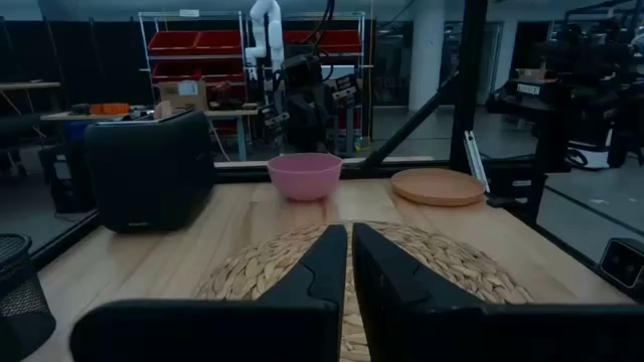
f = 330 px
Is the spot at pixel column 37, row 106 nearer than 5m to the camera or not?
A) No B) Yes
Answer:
B) Yes
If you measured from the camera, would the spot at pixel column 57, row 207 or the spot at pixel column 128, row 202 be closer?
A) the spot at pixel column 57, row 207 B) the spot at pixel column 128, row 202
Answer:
B) the spot at pixel column 128, row 202
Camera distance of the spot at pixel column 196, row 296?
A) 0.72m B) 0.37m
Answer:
B) 0.37m
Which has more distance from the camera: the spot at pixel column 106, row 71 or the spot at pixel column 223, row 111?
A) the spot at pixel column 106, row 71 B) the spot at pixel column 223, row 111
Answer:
A) the spot at pixel column 106, row 71
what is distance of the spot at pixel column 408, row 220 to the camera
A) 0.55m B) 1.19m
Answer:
A) 0.55m
